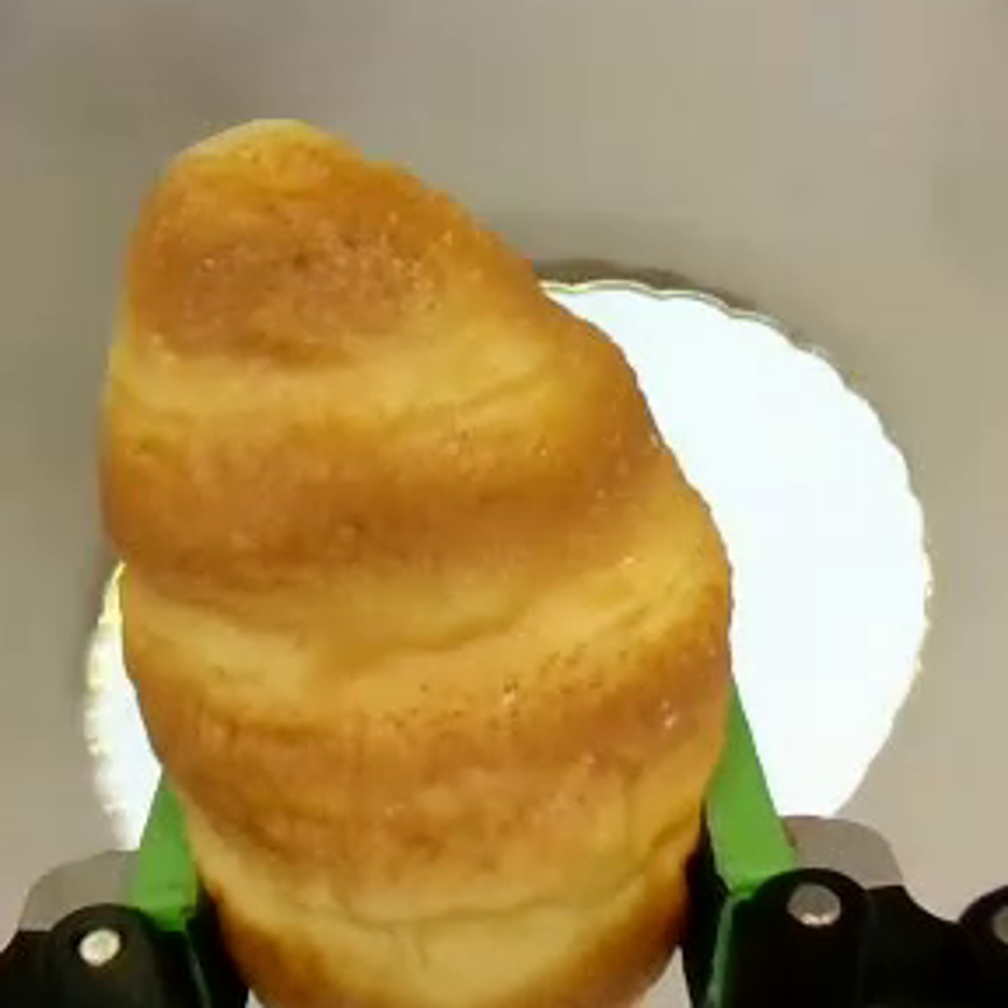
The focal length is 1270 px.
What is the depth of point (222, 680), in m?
0.101
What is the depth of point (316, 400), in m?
0.093
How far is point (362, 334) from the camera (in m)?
0.093
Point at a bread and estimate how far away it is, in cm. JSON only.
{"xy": [428, 572], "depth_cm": 9.5}
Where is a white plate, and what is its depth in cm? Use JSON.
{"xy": [789, 453], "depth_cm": 30.1}
